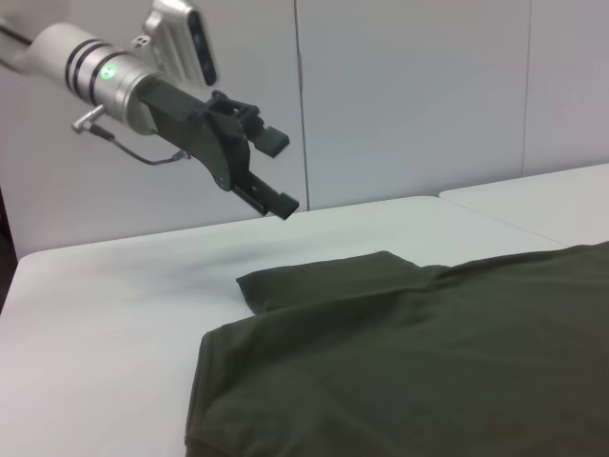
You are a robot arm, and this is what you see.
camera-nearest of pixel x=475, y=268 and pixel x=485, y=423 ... Pixel x=485, y=423
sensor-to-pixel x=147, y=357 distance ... 18.9 in
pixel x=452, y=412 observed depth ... 15.0 in
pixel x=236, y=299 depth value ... 23.0 in
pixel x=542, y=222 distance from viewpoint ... 30.0 in
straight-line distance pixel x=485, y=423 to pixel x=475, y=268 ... 9.8 in
